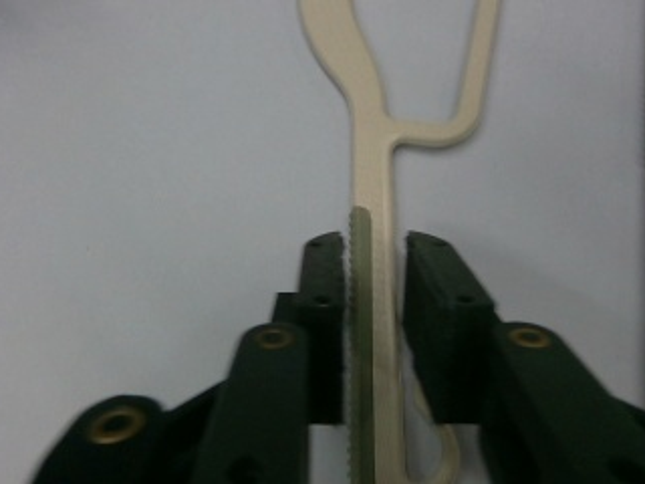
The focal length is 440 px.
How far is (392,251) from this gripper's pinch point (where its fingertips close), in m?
0.018

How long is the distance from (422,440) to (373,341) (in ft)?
0.067

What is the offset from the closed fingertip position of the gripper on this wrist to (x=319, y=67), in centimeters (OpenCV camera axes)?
(-1.3, -5.8, 1.8)

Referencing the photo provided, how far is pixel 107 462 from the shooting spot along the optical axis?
0.052 metres

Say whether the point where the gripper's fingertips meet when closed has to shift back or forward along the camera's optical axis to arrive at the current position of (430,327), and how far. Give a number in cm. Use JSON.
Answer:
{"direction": "back", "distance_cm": 3.5}

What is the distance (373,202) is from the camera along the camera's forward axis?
100 mm

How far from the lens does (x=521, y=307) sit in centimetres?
8.6

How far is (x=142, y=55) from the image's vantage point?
0.158m

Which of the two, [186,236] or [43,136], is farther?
[43,136]

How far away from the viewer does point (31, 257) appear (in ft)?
0.451

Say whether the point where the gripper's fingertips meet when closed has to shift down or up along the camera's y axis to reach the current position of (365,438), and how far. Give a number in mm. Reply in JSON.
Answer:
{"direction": "down", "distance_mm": 31}

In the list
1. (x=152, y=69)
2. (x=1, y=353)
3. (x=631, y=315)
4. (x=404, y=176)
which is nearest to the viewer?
(x=631, y=315)

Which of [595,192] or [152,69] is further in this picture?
[152,69]

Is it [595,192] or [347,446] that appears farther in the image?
[595,192]

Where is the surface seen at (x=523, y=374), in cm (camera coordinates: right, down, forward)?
(2.7, 1.8, 5.7)

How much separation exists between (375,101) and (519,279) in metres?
0.058

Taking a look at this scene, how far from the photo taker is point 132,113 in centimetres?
14.2

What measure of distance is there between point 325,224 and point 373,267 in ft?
0.053

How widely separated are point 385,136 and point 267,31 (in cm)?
6.6

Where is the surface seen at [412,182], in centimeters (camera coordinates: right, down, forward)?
(2.1, -1.4, 10.1)

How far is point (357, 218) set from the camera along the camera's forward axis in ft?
0.325

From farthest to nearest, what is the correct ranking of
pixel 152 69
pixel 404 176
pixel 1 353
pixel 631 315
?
pixel 152 69 > pixel 1 353 > pixel 404 176 > pixel 631 315

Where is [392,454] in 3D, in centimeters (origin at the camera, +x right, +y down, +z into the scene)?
(1.3, 4.0, 8.1)

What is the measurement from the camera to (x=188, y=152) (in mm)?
127

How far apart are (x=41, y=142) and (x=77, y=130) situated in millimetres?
14

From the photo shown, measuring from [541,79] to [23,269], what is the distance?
6.16 inches

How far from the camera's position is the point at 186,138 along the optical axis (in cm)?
13.0
